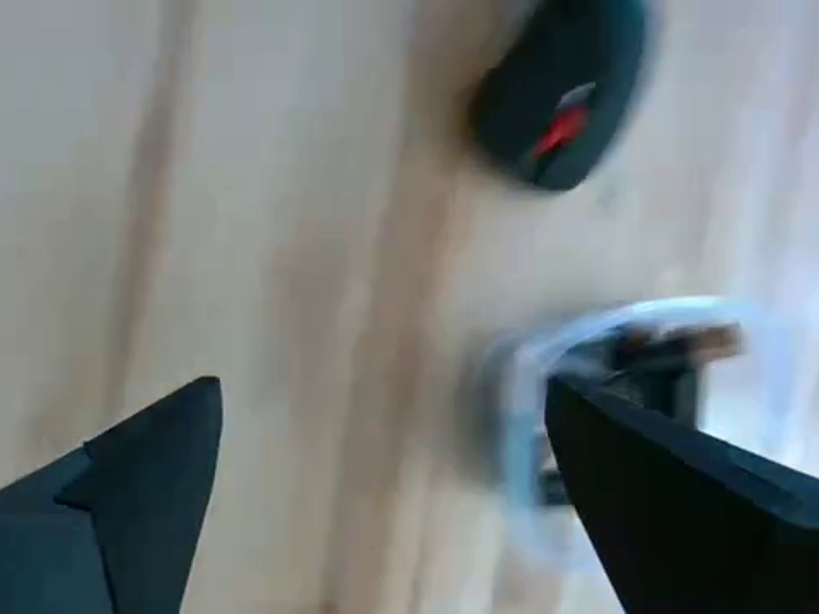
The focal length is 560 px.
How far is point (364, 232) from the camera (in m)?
0.207
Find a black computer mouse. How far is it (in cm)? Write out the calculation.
Pixel: (560, 94)
Edges: (514, 45), (626, 120)
Size in the image = √((626 - 514)² + (120 - 45)²) = 135 px
Actual size ≈ 5.1 cm
Distance from the camera = focal length · actual size / size in the image = 560 · 5.1 / 135 = 21.2 cm
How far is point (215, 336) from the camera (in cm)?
18.9
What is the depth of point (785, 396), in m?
0.325
